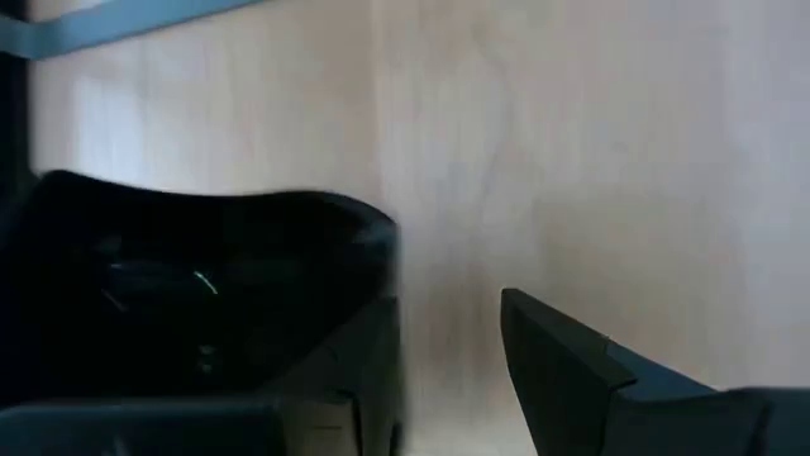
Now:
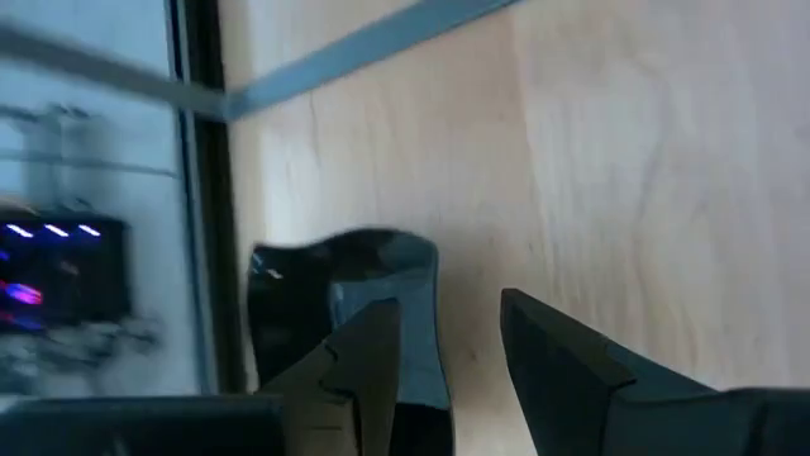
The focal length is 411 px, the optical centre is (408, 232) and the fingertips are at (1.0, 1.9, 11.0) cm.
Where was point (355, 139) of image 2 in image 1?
[190, 98]
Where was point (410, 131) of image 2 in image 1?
[254, 95]
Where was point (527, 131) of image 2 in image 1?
[376, 109]
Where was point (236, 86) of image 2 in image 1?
[43, 15]
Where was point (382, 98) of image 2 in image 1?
[226, 53]
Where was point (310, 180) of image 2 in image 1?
[134, 140]
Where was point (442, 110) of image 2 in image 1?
[290, 76]
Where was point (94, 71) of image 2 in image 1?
out of view
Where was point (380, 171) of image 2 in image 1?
[216, 138]
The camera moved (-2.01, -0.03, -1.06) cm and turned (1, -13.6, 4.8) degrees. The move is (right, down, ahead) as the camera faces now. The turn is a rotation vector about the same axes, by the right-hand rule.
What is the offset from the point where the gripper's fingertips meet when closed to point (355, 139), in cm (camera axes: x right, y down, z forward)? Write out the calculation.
Same point in image 1: (190, 98)
Lens distortion: small
With the camera's turn undone = (190, 98) rotated by (-1, 13.6, -4.8) degrees = (295, 131)
Shift in x = 295 - 355 = -60 px
Pixels from centre = 295 - 408 = -113 px
Depth = (focal length × move right - pixels from centre × move ahead) / shift = (411 × (-2.01) - (-113) × (-1.06)) / (-60) = (-826.11 - 119.78) / (-60) = -945.89 / (-60) = 15.8 cm
Right of the camera = (x - centre x) × depth / focal length = (355 - 408) × 15.8 / 411 = -2.0 cm
Down from the camera = (y - centre y) × depth / focal length = (139 - 232) × 15.8 / 411 = -3.6 cm
Offset = (right, down, depth) - fingertips = (-2.0, -3.6, 15.8) - (1.0, 1.9, 11.0) = (-3.0, -5.5, 4.8) cm
Between the fingers? no
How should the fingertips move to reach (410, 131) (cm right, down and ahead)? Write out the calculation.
Same point in image 1: (254, 95)
Lens distortion: small
With the camera's turn undone = (254, 95) rotated by (-1, 13.6, -4.8) degrees = (349, 119)
Shift in x = 349 - 410 = -61 px
Pixels from centre = 349 - 408 = -59 px
Depth = (focal length × move right - pixels from centre × move ahead) / shift = (411 × (-2.01) - (-59) × (-1.06)) / (-61) = (-826.11 - 62.54) / (-61) = -888.65 / (-61) = 14.6 cm
Right of the camera = (x - centre x) × depth / focal length = (410 - 408) × 14.6 / 411 = 0.1 cm
Down from the camera = (y - centre y) × depth / focal length = (131 - 232) × 14.6 / 411 = -3.6 cm
Offset = (right, down, depth) - fingertips = (0.1, -3.6, 14.6) - (1.0, 1.9, 11.0) = (-0.9, -5.5, 3.6) cm
Between the fingers? no
